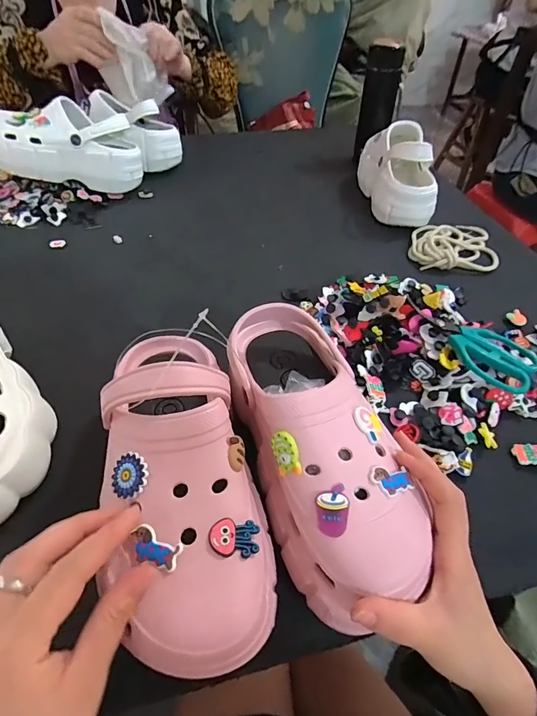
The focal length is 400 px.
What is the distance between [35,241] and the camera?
607mm

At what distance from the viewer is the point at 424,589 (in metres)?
0.240

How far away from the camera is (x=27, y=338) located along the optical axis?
17.53 inches

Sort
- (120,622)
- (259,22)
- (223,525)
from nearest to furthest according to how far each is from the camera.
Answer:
(120,622)
(223,525)
(259,22)

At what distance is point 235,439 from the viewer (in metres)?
0.261

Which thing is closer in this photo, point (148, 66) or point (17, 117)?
point (17, 117)

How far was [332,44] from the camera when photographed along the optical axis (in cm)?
131.3

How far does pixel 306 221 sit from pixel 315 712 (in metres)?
0.665

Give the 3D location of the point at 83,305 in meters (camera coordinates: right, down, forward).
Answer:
(-0.227, -0.064, 0.498)

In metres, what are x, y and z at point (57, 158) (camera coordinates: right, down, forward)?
(-0.330, -0.312, 0.642)

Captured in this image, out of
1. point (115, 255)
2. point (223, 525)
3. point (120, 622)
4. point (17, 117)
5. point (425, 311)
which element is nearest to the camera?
point (120, 622)

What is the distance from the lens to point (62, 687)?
17.7cm

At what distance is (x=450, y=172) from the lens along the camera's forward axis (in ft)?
8.095

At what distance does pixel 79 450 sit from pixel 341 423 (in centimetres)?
24.7

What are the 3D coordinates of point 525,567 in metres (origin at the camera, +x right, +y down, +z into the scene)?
(0.216, 0.176, 0.323)

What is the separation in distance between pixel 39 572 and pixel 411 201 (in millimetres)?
619

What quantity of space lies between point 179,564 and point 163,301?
0.351 meters

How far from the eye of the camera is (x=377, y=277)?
1.662ft

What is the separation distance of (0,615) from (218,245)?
1.672 ft

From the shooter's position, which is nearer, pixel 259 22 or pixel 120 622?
pixel 120 622

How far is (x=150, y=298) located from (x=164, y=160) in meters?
0.382

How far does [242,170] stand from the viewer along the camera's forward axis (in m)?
0.800
